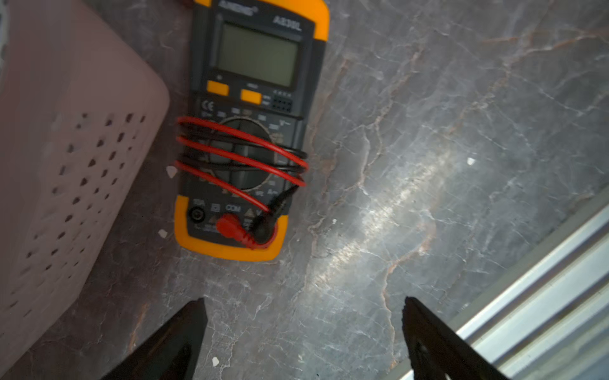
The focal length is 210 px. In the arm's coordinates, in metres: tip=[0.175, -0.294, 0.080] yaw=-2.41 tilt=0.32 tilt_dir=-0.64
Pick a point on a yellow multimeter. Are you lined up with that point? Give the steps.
Yellow multimeter: pixel (251, 131)
Spot straight below the gripper: (308, 244)
Error right in the image ≈ -0.029 m
Error up in the image ≈ 0.076 m
Image right, in the arm's axes = (cos(yaw), sin(yaw)) = (cos(-2.41), sin(-2.41)) = (-0.744, -0.668)
Image up, in the arm's axes = (-sin(yaw), cos(yaw)) = (0.668, -0.744)
Move = error right * image right + error up * image up = -0.029 * (-0.744, -0.668) + 0.076 * (0.668, -0.744) = (0.072, -0.037) m
Target = tip + move = (0.175, -0.294) + (0.072, -0.037) = (0.247, -0.331) m
Length of the move = sqrt(0.072^2 + (-0.037)^2) = 0.081 m
Lined up (within 0.02 m)? 0.081 >= 0.02, so no
